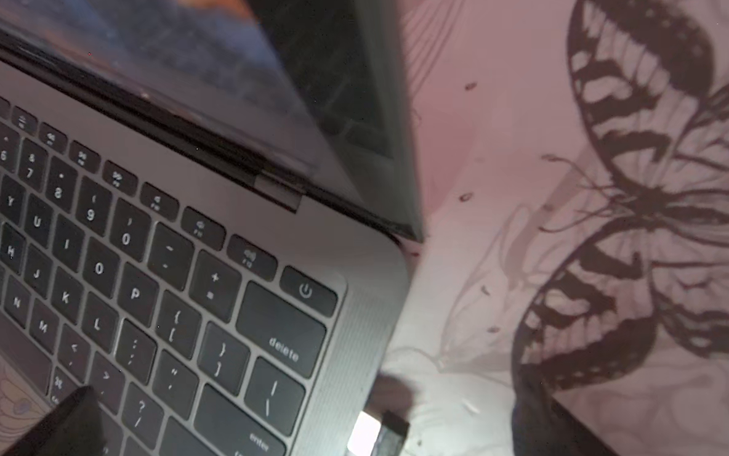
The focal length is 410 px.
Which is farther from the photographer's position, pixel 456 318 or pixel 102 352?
pixel 102 352

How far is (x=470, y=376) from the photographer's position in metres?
0.111

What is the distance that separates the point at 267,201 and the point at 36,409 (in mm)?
149

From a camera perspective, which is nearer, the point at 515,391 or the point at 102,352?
the point at 515,391

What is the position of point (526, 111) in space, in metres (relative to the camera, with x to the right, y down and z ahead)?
(0.036, -0.025, 0.098)

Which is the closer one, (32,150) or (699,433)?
(699,433)

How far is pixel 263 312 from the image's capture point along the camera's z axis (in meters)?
0.118

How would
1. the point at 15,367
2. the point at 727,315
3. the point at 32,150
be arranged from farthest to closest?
the point at 15,367 → the point at 32,150 → the point at 727,315

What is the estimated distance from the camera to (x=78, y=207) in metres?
0.138

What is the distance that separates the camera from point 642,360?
0.329 ft

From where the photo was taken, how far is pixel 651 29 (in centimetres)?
8.8

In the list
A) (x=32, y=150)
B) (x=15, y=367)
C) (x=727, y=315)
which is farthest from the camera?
(x=15, y=367)

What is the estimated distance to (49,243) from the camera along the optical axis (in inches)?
5.80

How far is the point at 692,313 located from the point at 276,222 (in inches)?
3.63

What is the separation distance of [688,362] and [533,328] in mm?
28

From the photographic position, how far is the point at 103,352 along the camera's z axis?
14.5cm

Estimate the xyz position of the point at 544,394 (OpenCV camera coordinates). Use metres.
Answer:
(0.037, 0.032, 0.100)

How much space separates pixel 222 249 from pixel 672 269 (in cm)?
10.7

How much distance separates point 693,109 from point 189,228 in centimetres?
12.4

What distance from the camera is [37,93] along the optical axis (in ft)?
0.454

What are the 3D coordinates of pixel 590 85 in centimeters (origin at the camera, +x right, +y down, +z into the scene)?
(4.7, -2.9, 9.3)

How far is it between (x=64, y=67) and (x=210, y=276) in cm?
9.9

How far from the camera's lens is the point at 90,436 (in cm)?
9.0
